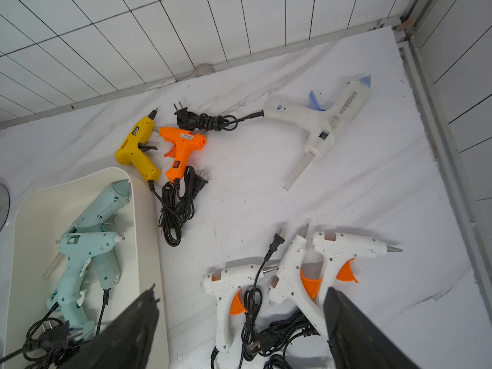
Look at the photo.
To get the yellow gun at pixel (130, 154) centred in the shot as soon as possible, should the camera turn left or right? left
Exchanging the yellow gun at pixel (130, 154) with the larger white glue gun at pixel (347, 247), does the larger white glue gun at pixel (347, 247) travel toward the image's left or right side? left
